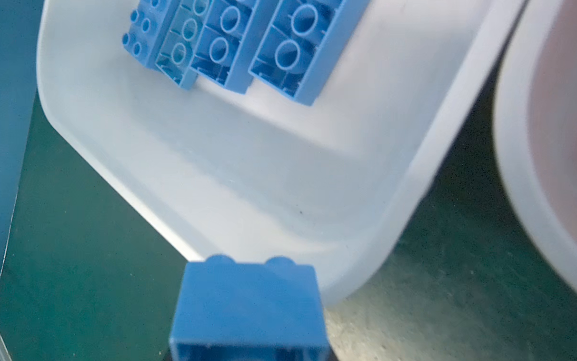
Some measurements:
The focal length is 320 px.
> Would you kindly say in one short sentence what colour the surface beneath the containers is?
The surface is dark green.
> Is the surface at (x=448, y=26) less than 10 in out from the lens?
Yep.
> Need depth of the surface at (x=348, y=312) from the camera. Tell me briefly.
6.6 in or so.
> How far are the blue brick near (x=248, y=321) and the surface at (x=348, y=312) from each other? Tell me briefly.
Looks like 4.4 in.
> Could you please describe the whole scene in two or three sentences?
A white tray with rounded corners sits on a dark green surface, with a row of blue toy bricks lying in it, one of them a more teal shade. Another blue brick is in the foreground at the bottom of the photo, apparently held by the gripper. Part of another pale container is visible at the right edge.
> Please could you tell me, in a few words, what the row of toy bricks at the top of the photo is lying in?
In a white tray.
